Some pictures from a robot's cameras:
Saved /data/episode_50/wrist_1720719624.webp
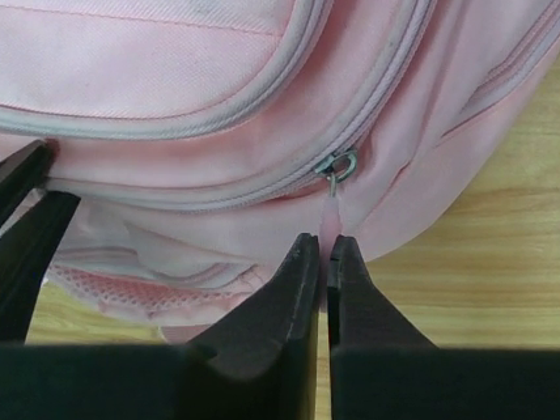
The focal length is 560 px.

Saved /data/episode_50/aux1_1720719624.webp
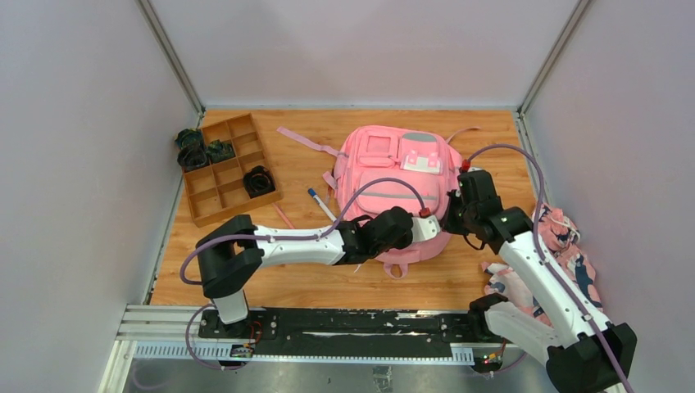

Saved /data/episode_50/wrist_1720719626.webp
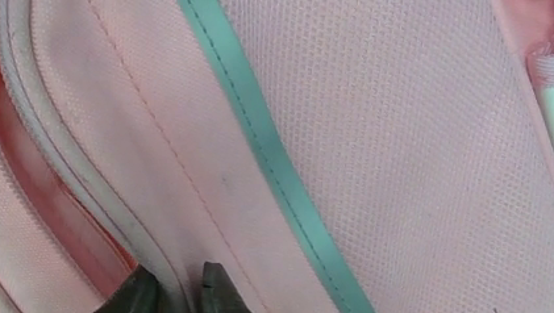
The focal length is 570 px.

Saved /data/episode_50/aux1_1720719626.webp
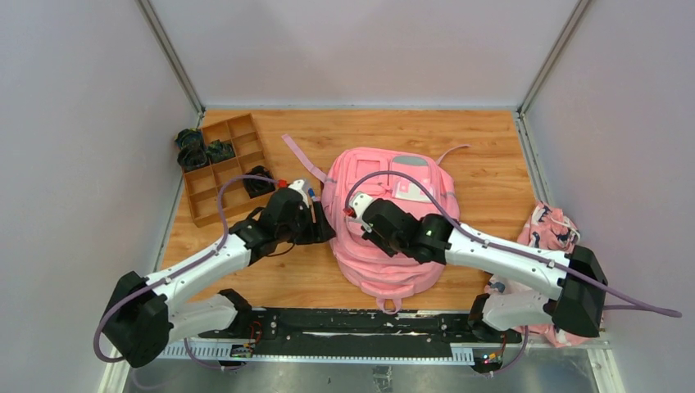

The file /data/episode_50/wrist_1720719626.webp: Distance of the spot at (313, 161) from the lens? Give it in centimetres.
16.3
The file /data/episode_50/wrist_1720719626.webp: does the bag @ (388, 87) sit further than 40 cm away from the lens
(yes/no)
No
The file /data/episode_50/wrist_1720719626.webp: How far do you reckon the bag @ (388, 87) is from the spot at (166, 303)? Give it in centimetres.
8.7
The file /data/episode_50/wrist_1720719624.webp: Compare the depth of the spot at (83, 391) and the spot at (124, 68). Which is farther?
spot at (124, 68)
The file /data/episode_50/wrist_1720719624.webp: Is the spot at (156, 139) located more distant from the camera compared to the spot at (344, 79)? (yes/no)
Yes
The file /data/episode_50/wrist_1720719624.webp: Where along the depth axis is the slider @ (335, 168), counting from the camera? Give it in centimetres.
16.6
